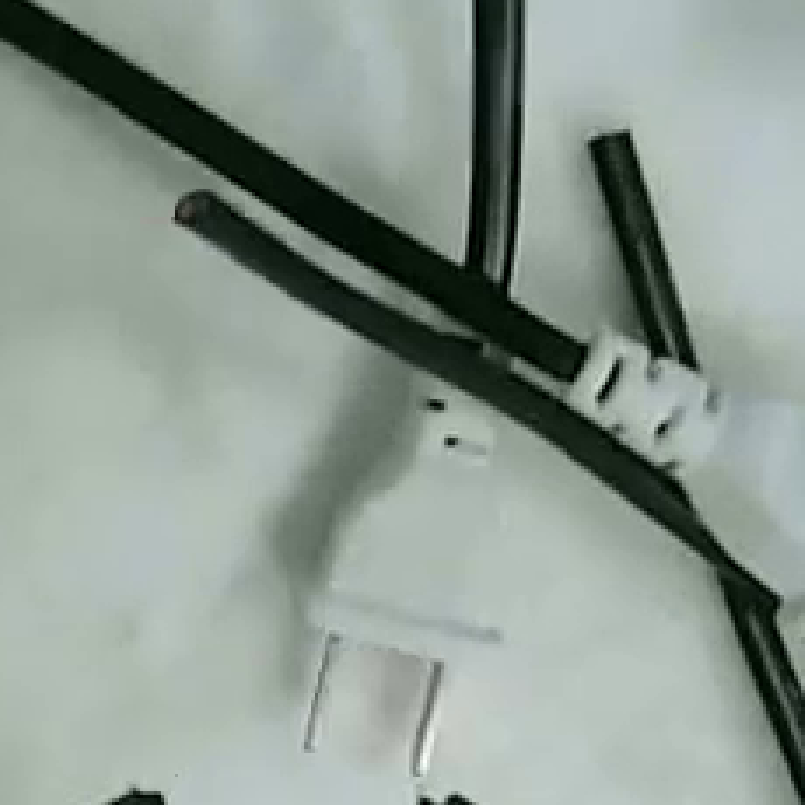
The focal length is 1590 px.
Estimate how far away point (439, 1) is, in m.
0.17
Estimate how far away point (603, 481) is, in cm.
17.1
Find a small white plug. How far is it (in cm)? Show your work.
Location: (407, 593)
Opposite edges: (334, 551), (492, 616)
Size in the image = sqrt((492 - 334)^2 + (616 - 551)^2) = 171 px
Actual size ≈ 2.1 cm
Depth = focal length * actual size / size in the image = 1590 * 2.1 / 171 = 19.5 cm
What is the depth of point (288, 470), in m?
0.19
